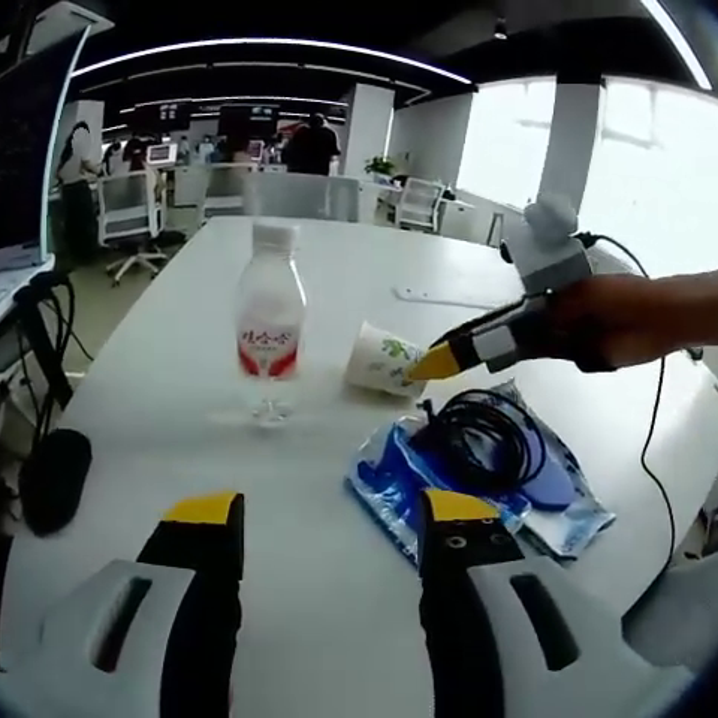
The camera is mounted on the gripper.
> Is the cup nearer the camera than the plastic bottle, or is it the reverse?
the plastic bottle
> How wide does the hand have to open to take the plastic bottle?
5 cm
